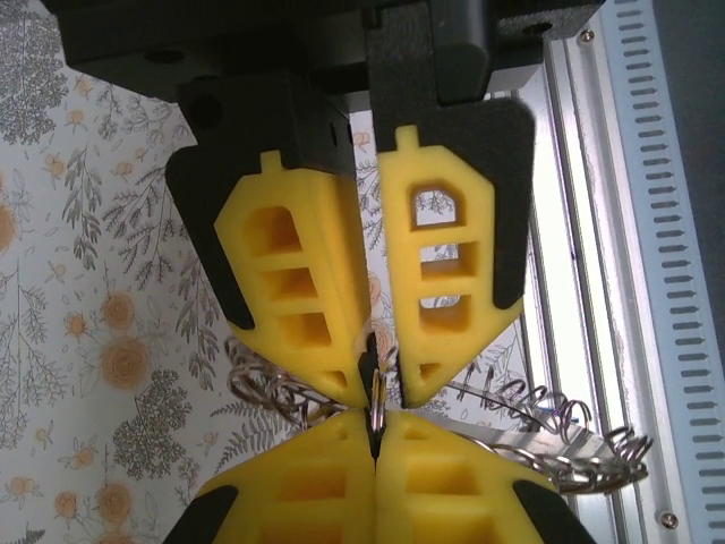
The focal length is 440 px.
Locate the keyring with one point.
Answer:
(278,391)

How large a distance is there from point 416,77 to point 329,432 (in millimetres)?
63

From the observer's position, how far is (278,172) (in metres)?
0.079

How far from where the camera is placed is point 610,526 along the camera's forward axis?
11.76 inches

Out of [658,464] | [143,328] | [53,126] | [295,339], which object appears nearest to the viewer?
[295,339]

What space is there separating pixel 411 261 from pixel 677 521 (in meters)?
0.335

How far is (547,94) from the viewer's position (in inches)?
13.34

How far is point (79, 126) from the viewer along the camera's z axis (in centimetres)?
38.0

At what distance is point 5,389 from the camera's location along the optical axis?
0.358m

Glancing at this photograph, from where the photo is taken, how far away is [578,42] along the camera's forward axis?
0.340m

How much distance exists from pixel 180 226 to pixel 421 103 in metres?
0.330

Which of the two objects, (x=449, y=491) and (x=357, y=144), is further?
(x=357, y=144)

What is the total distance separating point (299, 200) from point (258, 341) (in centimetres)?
3.4

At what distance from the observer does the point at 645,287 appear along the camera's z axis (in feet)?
1.031

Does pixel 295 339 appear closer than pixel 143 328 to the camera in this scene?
Yes

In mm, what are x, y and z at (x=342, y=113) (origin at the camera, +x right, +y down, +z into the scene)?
(-7, -44, 123)

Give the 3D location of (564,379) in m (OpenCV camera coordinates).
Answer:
(0.141, 0.076, 0.313)

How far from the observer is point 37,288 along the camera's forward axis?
36.6 cm
